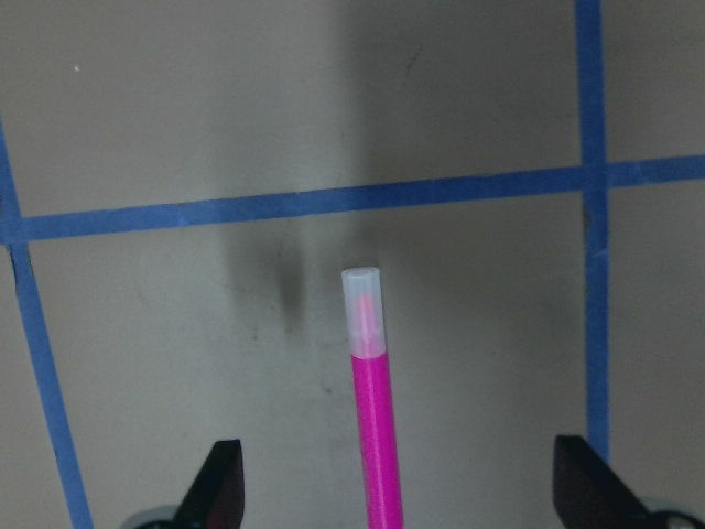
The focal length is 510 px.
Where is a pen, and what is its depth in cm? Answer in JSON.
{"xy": [373, 441], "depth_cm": 22.1}
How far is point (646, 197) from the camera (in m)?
0.209
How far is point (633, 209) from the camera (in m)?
0.210
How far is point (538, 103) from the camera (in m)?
0.201
